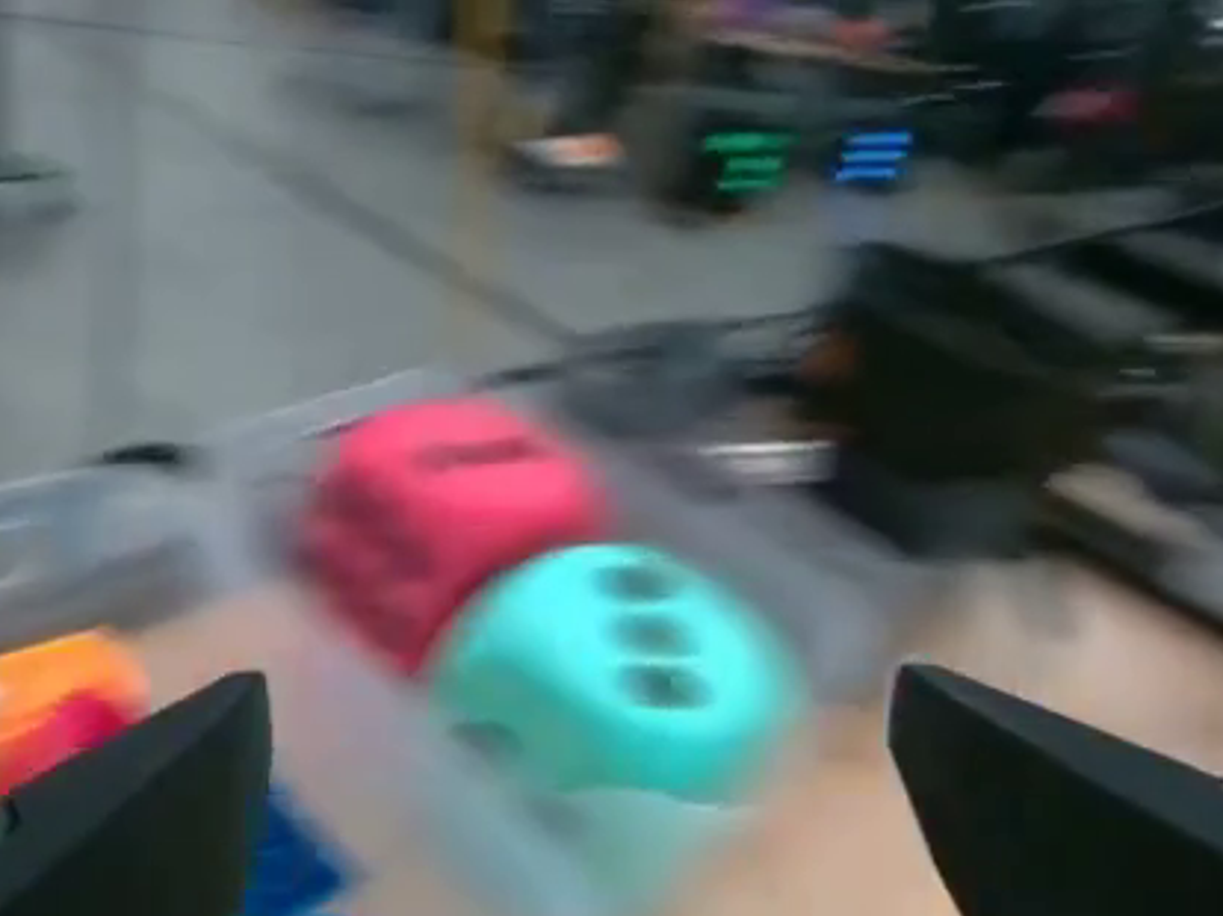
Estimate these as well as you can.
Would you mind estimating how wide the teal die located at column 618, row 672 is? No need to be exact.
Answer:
9 cm
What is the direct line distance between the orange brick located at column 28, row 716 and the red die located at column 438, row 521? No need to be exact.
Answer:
13 cm
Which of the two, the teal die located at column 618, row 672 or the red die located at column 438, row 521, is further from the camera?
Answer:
the red die
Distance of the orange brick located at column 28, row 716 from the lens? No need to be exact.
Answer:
26 cm
